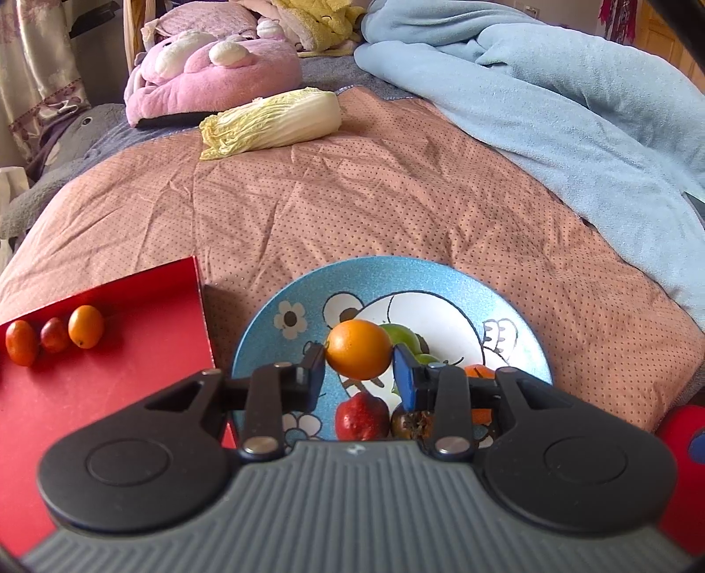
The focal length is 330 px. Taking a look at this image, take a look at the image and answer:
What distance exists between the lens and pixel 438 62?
1.540ft

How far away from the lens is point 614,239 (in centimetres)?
28.9

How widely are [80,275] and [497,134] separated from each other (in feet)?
1.811

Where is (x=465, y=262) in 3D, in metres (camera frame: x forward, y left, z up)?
(0.286, -0.098, 0.008)

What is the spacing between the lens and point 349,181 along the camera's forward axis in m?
0.369

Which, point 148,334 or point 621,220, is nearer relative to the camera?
point 148,334

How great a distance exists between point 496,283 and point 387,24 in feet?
2.632

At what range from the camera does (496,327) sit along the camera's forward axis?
229 millimetres

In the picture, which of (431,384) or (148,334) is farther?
(148,334)

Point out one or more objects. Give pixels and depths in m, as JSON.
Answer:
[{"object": "pink plush pillow", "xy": [207, 75], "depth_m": 0.445}, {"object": "small round orange fruit", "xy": [358, 350], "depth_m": 0.136}, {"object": "napa cabbage", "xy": [272, 116], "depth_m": 0.403}, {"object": "blue cartoon plate", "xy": [440, 282], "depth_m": 0.255}, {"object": "pink dotted bedspread", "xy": [397, 198], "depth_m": 0.342}, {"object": "blue blanket", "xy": [573, 101], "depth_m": 0.363}]

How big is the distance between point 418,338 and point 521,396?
164mm

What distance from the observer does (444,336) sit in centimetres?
23.8

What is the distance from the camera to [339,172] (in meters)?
0.386

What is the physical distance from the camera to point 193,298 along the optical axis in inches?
9.74

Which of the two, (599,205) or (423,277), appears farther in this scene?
(599,205)

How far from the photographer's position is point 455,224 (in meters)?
0.323

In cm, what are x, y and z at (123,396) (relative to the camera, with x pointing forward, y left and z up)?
(18.1, 17.0, -9.1)

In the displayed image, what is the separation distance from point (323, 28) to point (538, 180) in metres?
0.976
